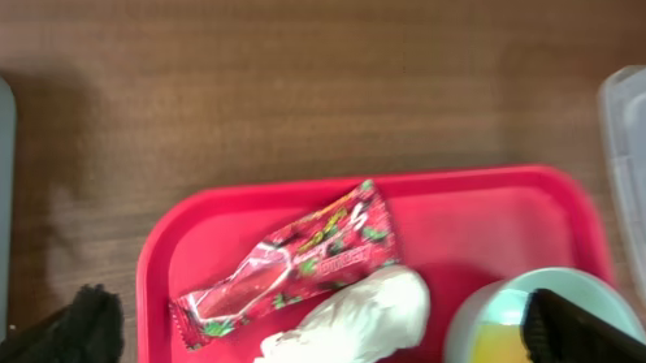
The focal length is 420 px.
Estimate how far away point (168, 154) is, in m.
0.26
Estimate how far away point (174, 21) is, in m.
0.27
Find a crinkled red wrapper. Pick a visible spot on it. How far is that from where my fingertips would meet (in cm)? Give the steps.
Where the fingertips would meet: pixel (318, 314), depth ≈ 9.5 cm
Crinkled red wrapper: pixel (329, 249), depth ≈ 24.7 cm
Forward = object depth − fingertip depth = 24.7 − 9.5 = 15.2 cm
Right of the fingertips ≈ 0.5 cm
Down from the fingertips ≈ 1.5 cm
Straight-line distance = √(forward² + right² + down²) = √(15.2² + 0.5² + 1.5²) = 15.3 cm
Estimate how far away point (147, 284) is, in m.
0.22
